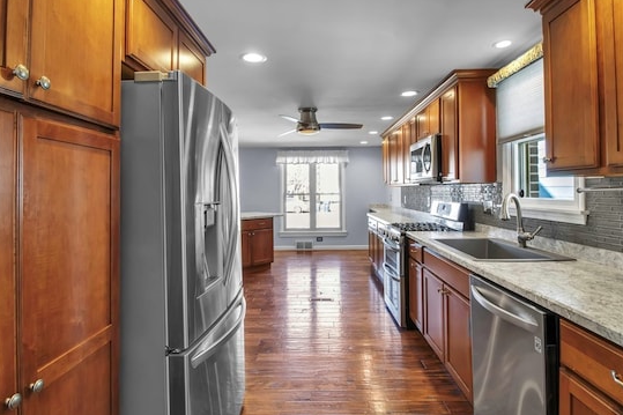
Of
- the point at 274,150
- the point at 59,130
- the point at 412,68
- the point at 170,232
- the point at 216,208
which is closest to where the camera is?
the point at 59,130

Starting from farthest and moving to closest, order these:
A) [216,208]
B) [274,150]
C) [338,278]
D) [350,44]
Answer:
[274,150] → [338,278] → [350,44] → [216,208]

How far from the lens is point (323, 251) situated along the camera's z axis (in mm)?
7437

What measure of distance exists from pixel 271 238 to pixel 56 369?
5.01 metres

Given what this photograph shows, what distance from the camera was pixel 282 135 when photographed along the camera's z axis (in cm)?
587

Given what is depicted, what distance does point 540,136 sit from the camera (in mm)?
2374

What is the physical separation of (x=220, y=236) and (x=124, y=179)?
1.56 feet

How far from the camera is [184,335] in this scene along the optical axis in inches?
49.0

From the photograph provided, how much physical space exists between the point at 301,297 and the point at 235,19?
10.7 ft

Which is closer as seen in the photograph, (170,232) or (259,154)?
(170,232)

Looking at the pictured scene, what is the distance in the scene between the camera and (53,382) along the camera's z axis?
37.6 inches

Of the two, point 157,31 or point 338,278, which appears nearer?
point 157,31

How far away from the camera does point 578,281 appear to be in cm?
144

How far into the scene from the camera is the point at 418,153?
12.1ft

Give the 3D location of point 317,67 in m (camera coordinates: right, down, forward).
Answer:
(0.05, -1.21, 2.75)

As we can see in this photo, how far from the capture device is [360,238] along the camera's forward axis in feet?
25.3

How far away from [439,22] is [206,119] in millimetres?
1614

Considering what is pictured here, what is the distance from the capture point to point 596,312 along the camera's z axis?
1.08 meters

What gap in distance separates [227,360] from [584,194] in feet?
7.13

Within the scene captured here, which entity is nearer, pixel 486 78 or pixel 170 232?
pixel 170 232

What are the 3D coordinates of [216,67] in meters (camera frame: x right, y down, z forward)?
(-0.81, -1.20, 2.72)

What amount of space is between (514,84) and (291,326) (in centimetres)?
293

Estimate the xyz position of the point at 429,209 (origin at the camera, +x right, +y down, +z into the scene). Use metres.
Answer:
(1.67, 0.02, 4.62)
